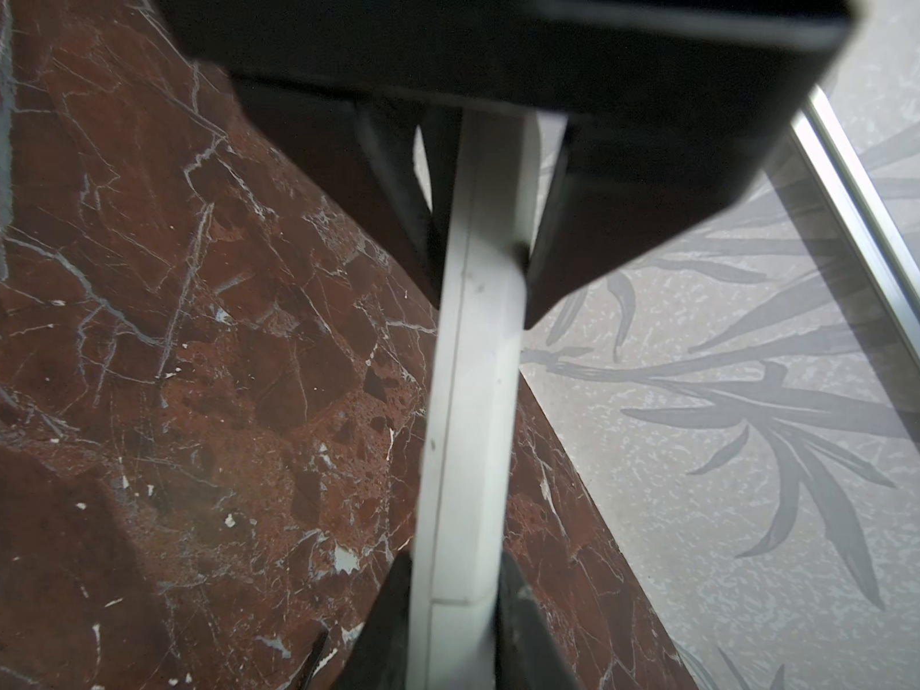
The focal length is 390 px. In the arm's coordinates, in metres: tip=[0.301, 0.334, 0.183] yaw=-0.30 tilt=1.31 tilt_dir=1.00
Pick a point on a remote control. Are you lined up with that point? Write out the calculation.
Remote control: pixel (472, 418)
Going straight down, the gripper lands at: (185, 647)
Gap right in the picture ≈ -0.026 m (measured in the arm's xy plane; from this camera angle, the point appears right of the landing spot)
Gap up in the picture ≈ 0.013 m
Picture right, in the arm's axes = (cos(yaw), sin(yaw)) = (cos(-0.30), sin(-0.30)) = (0.955, -0.296)
Picture up, in the arm's axes = (-sin(yaw), cos(yaw)) = (0.296, 0.955)
Move = gap right · picture right + gap up · picture up = -0.026 · (0.955, -0.296) + 0.013 · (0.296, 0.955) = (-0.021, 0.020) m
Target = tip + move = (0.301, 0.334) + (-0.021, 0.020) = (0.280, 0.354) m
Distance to move = √((-0.021)² + 0.020²) = 0.029 m
Lined up (within 0.02 m)? 0.029 ≥ 0.02, so no
